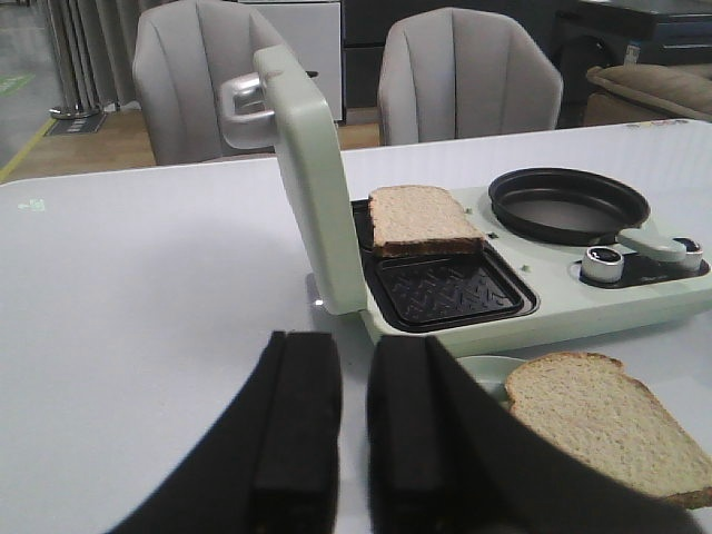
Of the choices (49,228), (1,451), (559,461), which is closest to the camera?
(559,461)

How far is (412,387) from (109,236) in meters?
0.680

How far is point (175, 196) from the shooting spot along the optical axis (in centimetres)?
79.8

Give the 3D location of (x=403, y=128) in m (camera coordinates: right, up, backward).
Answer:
(0.117, 0.289, -1.387)

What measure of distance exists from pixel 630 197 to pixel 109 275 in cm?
58.7

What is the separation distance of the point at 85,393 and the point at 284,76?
0.307 metres

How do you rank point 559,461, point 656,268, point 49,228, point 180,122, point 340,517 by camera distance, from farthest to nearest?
1. point 180,122
2. point 49,228
3. point 656,268
4. point 340,517
5. point 559,461

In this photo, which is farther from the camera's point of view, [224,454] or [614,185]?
[614,185]

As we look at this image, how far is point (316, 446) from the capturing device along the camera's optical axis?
7.9 centimetres

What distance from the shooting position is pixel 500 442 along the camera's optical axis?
0.075 m

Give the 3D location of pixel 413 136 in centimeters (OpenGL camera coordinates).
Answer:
(14.7, 27.7, -142.3)

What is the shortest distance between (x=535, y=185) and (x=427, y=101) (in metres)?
0.830

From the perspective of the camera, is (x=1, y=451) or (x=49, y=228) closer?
(x=1, y=451)

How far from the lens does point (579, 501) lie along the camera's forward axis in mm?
63

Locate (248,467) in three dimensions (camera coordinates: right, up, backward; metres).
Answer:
(-0.014, -0.030, -0.072)

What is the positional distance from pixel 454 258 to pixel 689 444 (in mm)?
243

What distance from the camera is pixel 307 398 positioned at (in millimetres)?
90

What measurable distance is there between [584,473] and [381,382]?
4.0cm

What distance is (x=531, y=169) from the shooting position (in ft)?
2.192

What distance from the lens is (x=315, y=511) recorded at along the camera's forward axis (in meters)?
0.073

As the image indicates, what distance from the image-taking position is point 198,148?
5.624ft

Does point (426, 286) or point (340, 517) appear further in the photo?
point (426, 286)

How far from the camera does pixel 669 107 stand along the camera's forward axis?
161.5 centimetres
